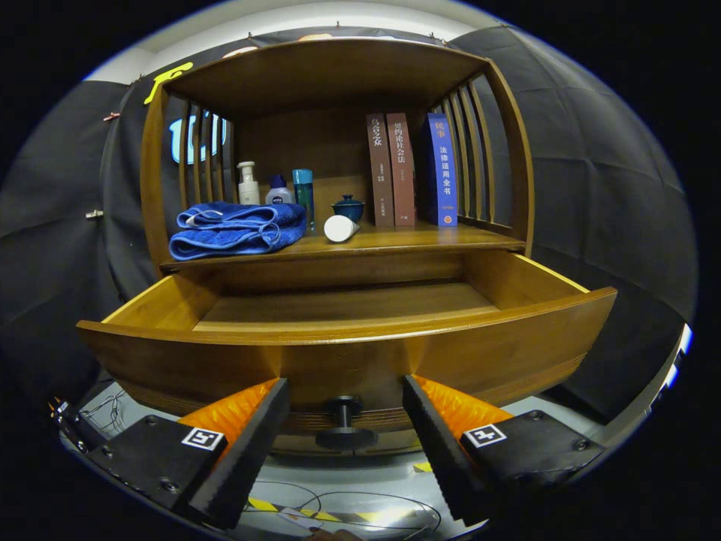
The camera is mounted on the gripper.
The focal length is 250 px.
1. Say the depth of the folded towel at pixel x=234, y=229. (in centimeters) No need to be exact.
28
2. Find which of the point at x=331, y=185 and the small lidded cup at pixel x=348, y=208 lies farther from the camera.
point at x=331, y=185
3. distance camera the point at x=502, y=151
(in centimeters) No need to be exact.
74
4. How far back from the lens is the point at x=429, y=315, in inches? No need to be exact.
14
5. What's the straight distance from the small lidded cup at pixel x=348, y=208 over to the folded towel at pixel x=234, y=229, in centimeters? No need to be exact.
26
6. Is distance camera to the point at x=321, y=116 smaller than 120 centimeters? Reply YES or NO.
YES
